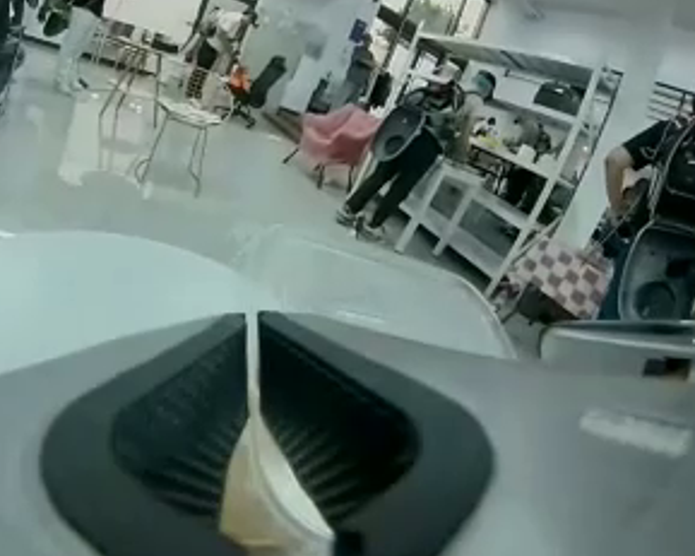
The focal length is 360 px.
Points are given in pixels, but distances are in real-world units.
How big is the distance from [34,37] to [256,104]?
322.3cm

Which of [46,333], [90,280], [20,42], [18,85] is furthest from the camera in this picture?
[18,85]

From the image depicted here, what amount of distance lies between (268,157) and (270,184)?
2.457 ft

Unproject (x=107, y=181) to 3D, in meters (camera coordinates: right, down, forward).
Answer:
(-1.262, -0.437, 1.603)

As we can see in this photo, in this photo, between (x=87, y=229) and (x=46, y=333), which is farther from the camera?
(x=87, y=229)

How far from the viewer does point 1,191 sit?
42.45 inches

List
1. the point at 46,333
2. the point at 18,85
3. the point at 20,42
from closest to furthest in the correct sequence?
the point at 46,333, the point at 20,42, the point at 18,85

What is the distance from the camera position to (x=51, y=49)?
294.4 cm

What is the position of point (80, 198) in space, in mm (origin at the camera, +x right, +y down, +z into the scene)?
(-1225, -289, 1372)

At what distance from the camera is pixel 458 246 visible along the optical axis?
303.6 cm

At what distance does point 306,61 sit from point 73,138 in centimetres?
376.3

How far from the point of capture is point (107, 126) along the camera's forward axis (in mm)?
2099

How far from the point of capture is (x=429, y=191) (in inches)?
100.67

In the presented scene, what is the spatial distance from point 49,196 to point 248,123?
3262 mm

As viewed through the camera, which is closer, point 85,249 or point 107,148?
point 85,249

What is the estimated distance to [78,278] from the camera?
13.23 inches

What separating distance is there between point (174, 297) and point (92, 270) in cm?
10.1

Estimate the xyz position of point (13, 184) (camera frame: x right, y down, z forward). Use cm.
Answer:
(-147.1, -29.8, 115.3)

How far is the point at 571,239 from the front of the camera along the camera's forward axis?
2.757 metres

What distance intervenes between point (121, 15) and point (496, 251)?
16.574 feet

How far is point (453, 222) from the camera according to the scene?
295.7cm

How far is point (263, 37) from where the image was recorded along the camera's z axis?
13.109ft

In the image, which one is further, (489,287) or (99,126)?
(489,287)
